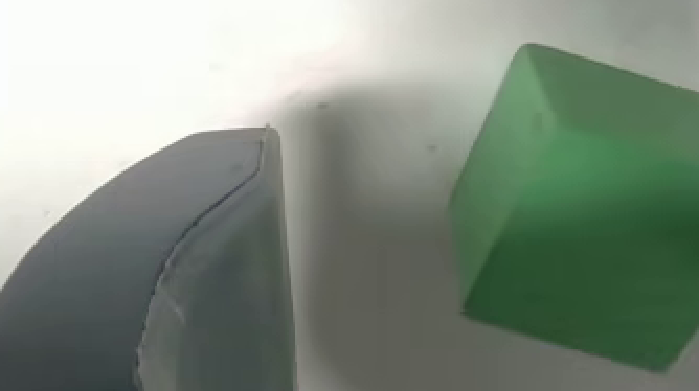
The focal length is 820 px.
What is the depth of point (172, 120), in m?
0.18
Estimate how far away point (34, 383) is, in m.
0.08
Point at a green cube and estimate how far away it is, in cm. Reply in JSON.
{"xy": [612, 205], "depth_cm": 13.0}
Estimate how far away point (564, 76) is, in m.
0.15
